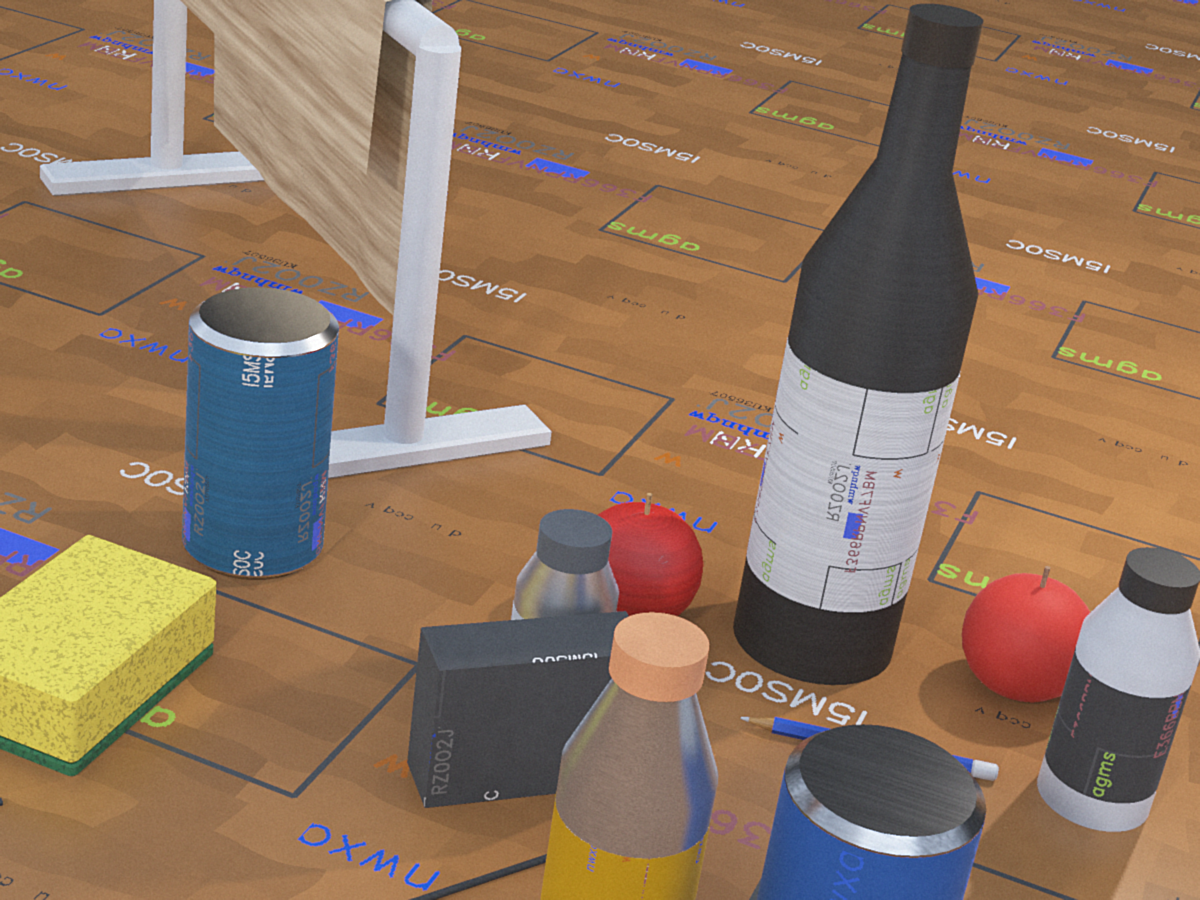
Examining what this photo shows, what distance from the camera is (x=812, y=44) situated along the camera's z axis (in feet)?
5.927

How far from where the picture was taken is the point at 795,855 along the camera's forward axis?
0.637 metres

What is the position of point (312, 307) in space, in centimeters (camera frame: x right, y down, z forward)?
(-13.0, -6.4, 90.0)

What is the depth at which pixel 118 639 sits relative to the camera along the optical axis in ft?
2.620

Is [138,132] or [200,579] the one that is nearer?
[200,579]

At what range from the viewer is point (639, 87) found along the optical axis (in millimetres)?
1633

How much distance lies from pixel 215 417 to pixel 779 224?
0.618 metres

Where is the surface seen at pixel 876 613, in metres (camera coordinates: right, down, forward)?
(0.124, 0.073, 0.892)

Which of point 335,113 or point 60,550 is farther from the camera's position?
point 335,113

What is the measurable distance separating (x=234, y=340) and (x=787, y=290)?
1.716 ft

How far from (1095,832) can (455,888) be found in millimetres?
276

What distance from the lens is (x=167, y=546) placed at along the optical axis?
0.936 m

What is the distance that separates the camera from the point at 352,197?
109.8 centimetres

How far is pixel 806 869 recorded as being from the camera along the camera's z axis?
0.634 meters

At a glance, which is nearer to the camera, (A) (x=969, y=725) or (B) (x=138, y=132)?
(A) (x=969, y=725)

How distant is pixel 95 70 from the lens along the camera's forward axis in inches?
59.08

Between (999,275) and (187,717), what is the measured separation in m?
0.742
